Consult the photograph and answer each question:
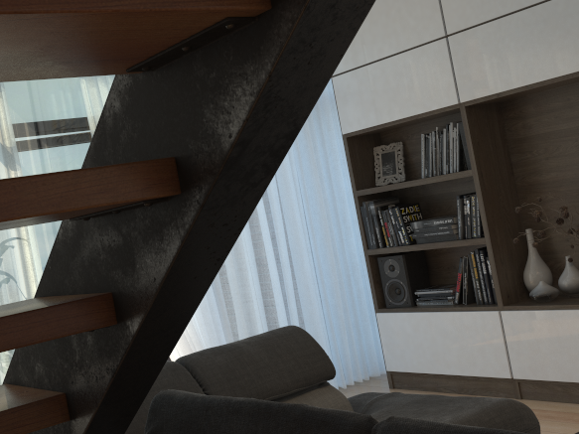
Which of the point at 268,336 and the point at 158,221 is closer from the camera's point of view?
the point at 158,221

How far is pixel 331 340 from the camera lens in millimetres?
6077

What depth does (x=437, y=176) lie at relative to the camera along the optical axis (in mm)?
5283

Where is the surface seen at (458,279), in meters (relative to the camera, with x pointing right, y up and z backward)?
(1.00, -0.37, -5.38)

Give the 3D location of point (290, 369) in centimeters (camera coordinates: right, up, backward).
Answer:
(0, -64, -373)

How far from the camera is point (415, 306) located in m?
5.68

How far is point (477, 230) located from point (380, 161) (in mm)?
1003

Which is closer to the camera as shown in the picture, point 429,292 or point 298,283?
point 429,292

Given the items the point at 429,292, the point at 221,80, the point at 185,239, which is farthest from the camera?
the point at 429,292

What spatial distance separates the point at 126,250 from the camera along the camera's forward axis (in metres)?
1.30

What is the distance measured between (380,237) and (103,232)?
14.7 feet

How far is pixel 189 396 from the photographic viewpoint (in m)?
1.65

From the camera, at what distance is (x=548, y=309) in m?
4.84

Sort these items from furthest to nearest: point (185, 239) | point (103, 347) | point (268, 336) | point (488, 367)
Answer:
point (488, 367) → point (268, 336) → point (103, 347) → point (185, 239)

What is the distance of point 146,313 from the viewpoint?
1.28 metres

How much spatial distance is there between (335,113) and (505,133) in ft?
4.59

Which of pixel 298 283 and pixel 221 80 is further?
pixel 298 283

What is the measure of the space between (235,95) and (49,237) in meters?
0.73

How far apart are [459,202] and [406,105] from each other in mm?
663

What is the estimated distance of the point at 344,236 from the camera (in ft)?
20.3

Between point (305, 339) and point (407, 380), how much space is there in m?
2.04

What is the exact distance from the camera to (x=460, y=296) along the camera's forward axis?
17.7 feet

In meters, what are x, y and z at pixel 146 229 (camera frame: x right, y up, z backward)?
(-0.20, -0.02, -1.24)
